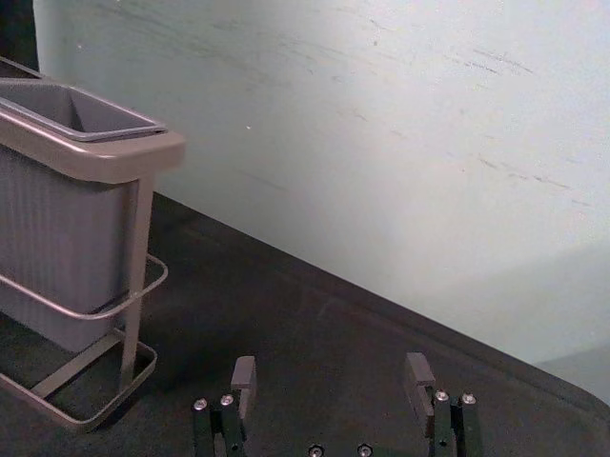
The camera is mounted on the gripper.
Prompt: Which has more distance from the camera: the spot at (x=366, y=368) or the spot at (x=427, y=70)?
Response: the spot at (x=427, y=70)

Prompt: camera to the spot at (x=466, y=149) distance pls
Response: about 24.0 inches

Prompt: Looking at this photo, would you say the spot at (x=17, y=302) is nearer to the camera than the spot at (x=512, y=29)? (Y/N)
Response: Y

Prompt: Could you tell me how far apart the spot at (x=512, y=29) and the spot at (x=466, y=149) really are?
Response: about 7.0 inches

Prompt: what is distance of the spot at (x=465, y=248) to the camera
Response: about 26.5 inches

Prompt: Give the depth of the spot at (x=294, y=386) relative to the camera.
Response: about 10.9 inches

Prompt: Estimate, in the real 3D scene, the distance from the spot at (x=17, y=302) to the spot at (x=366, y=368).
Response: about 9.7 inches

